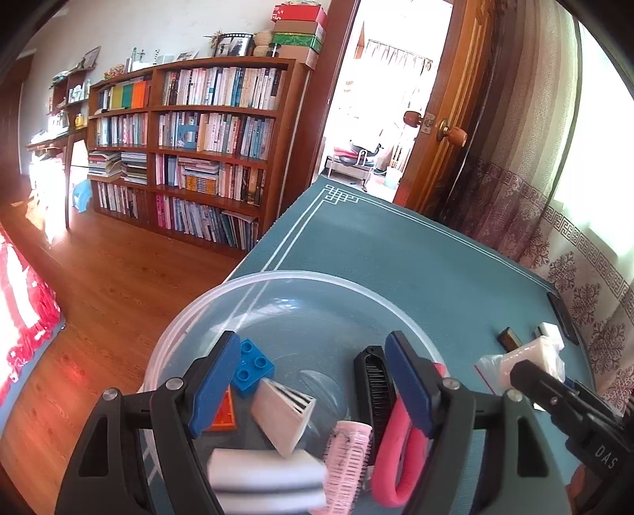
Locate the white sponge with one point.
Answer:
[269,481]

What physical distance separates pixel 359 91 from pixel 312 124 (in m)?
2.981

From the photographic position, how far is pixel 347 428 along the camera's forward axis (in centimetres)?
13.0

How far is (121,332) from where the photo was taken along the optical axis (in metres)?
0.803

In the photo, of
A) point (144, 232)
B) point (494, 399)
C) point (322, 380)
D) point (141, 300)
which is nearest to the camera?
point (494, 399)

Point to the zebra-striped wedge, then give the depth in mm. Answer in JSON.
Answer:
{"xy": [281, 415], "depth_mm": 122}

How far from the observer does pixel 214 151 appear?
1.068 m

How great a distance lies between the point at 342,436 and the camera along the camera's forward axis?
126mm

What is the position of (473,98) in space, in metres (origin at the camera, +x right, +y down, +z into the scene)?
(0.606, -0.649, 0.584)

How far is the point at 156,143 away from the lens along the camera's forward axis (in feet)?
3.480

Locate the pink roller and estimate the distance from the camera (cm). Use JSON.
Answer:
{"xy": [349, 455], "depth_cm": 11.5}

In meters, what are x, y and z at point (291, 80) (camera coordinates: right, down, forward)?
(-0.084, -0.781, 0.772)

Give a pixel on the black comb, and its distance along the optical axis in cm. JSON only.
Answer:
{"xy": [376, 392], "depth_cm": 16.3}

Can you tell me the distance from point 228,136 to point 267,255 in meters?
1.038

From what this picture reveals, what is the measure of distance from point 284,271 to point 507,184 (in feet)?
2.460

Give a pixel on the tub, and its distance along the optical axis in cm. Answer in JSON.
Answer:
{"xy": [253, 280], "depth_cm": 20.0}

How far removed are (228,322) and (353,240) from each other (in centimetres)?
22.3

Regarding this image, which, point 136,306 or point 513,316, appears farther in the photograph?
point 136,306

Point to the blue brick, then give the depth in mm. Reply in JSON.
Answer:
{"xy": [253, 367], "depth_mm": 157}

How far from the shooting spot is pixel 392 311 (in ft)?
0.687

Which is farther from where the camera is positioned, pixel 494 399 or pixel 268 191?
pixel 268 191

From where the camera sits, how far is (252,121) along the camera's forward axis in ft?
3.152

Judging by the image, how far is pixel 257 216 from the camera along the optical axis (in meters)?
1.211
